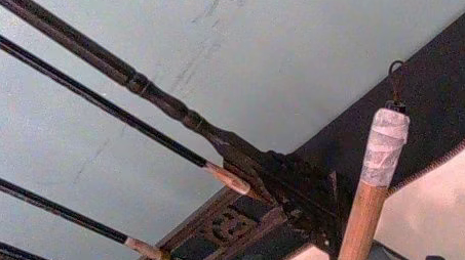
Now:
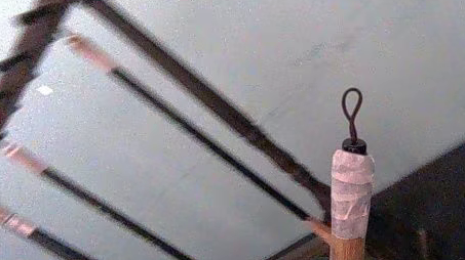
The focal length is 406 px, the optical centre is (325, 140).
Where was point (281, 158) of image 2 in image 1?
[168, 105]
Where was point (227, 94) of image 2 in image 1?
[129, 59]
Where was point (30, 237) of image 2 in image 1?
out of view
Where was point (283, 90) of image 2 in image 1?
[187, 50]
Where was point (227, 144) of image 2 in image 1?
[139, 113]
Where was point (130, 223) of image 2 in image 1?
[24, 193]
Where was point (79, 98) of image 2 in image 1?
out of view
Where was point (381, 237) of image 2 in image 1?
[284, 178]
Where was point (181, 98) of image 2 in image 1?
[80, 68]
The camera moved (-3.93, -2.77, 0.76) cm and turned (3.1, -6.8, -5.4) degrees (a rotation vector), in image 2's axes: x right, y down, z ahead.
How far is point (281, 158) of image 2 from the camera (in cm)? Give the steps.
Match in image 1: (168, 105)
Lens distortion: small
With the camera's turn undone = (168, 105) rotated by (-3.1, 6.8, 5.4) degrees = (224, 116)
Shift in x = 224 - 281 = -57 px
Pixels from centre = 224 - 325 = -101 px
Depth = (focal length · move right - pixels from centre · move ahead) / shift = (406 · (-3.93) - (-101) · 0.76) / (-57) = (-1595.58 - (-76.76)) / (-57) = -1518.82 / (-57) = 26.6 cm
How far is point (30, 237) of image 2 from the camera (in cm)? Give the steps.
Match in image 1: out of view, so can't triangulate
Depth ≈ 33.5 cm
